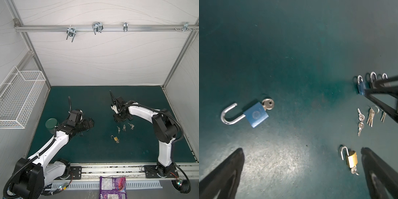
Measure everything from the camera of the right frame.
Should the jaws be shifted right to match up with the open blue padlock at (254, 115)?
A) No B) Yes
A) No

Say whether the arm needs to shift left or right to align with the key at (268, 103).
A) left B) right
A) left

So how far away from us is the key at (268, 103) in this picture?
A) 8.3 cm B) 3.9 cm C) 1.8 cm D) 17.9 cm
D) 17.9 cm

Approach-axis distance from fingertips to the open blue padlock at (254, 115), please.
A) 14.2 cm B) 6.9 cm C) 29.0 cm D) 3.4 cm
B) 6.9 cm

